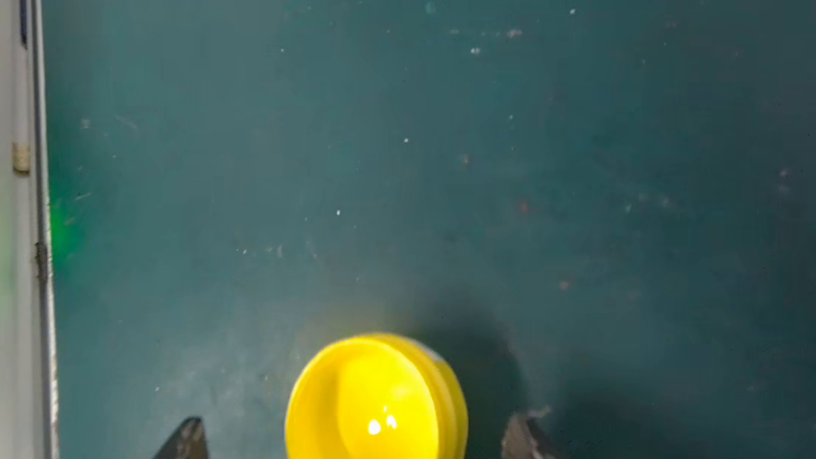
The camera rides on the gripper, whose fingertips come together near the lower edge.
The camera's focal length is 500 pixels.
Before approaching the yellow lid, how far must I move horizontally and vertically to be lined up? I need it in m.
right by 0.006 m, up by 0.001 m
